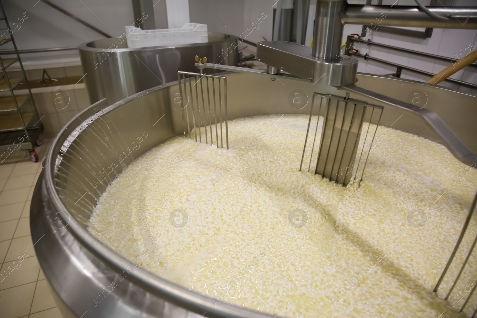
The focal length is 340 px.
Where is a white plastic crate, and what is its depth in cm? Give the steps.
Position in the image: (167, 35)
Opposite edges: (127, 38), (207, 34)
Size in the image = √((207 − 127)² + (38 − 34)²) = 80 px
Real size ≈ 54.6 cm
Depth = focal length × real size / size in the image = 340 × 54.6 / 80 = 232.1 cm
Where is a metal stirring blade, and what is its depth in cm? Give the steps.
Position in the image: (341, 136)
Opposite edges: (335, 181), (347, 97)
Size in the image = √((347 − 335)² + (181 − 97)²) = 85 px
Real size ≈ 38.1 cm
Depth = focal length × real size / size in the image = 340 × 38.1 / 85 = 152.4 cm
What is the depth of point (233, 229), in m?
1.327
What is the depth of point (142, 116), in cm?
169.8
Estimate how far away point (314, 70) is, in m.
1.186
